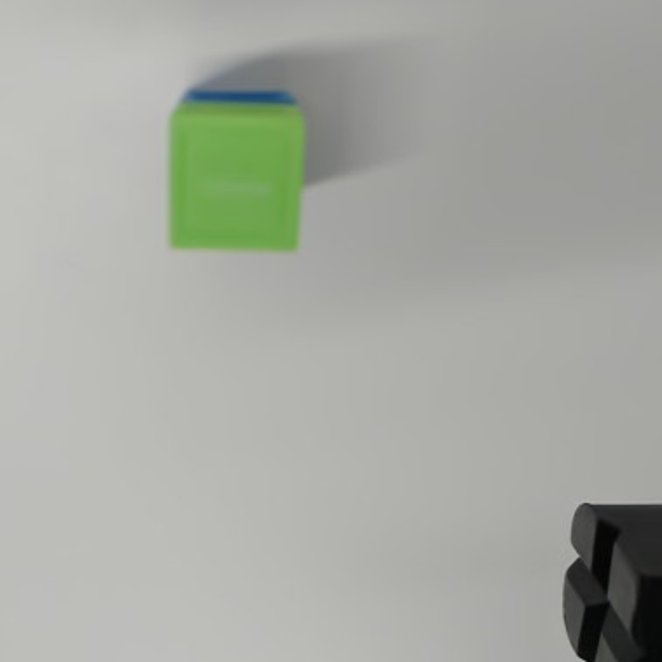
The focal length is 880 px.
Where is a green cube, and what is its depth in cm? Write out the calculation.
Pixel: (236, 147)
Endpoints: (172, 171), (303, 171)
Size in the image = 303 − 172 = 131 px
True size ≈ 5.3 cm
Depth = focal length × true size / size in the image = 880 × 5.3 / 131 = 35.6 cm
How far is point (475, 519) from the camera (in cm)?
52.0
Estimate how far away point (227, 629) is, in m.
0.544
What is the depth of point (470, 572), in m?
0.530
